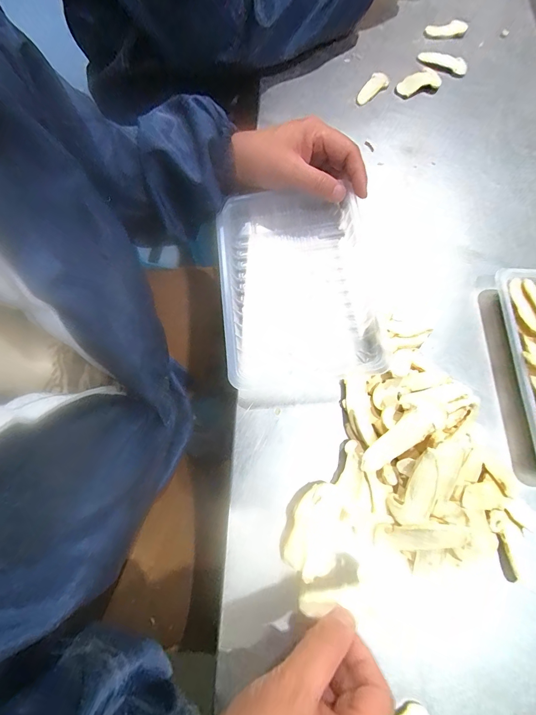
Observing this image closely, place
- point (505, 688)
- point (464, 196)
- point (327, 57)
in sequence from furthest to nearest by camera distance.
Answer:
1. point (327, 57)
2. point (464, 196)
3. point (505, 688)

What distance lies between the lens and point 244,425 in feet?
1.043

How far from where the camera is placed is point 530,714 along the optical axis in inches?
10.24

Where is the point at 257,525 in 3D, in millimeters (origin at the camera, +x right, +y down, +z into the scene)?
(-9, 142, 296)

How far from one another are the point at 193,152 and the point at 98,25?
0.327 metres

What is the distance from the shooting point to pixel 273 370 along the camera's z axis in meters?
0.332

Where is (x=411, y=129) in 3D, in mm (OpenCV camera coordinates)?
(182, -289, 443)

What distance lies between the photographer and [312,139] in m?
0.338

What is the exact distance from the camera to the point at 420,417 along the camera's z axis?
11.47 inches

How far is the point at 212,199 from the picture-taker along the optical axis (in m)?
0.350

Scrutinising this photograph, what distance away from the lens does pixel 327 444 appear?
1.032ft

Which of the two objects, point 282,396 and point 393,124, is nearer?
point 282,396

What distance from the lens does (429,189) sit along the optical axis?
414 mm

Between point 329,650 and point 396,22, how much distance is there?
73.9 centimetres

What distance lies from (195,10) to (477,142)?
14.43 inches

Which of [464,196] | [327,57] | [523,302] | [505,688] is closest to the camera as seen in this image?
[505,688]

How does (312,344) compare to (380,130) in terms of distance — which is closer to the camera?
(312,344)

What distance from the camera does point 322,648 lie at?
0.211m

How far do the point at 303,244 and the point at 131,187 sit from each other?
189 mm

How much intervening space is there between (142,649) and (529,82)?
775 millimetres

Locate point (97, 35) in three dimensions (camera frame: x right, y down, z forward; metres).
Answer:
(-0.239, -0.451, 0.488)

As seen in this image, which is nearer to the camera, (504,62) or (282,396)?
(282,396)

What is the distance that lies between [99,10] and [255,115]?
9.29 inches
